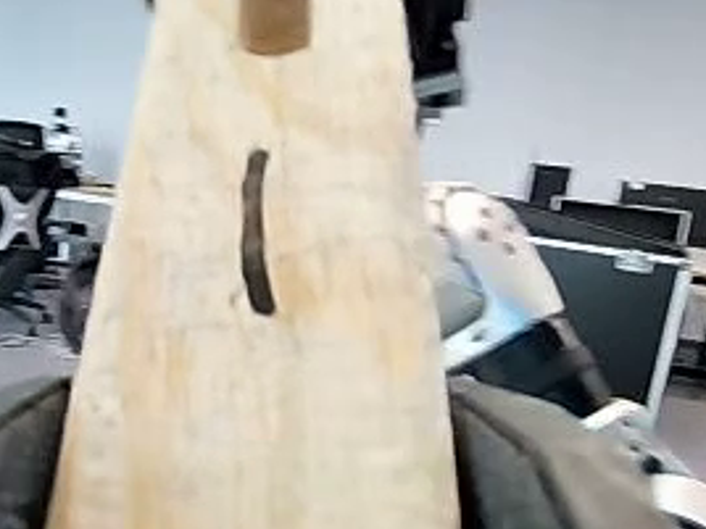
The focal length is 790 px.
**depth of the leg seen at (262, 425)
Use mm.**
84 millimetres

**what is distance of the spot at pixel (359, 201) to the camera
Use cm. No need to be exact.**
10 centimetres

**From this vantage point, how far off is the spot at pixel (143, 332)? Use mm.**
89 millimetres

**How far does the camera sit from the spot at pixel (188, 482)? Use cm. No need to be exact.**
8 centimetres

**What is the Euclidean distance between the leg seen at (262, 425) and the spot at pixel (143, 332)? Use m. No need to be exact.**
0.02 metres

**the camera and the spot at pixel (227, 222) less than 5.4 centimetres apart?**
no

